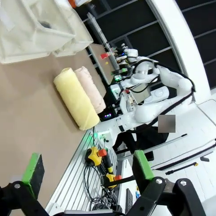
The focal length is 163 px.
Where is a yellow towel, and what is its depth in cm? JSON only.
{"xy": [75, 96], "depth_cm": 52.9}
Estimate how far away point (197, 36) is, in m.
3.617
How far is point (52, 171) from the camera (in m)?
0.371
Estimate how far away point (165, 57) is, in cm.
414.2
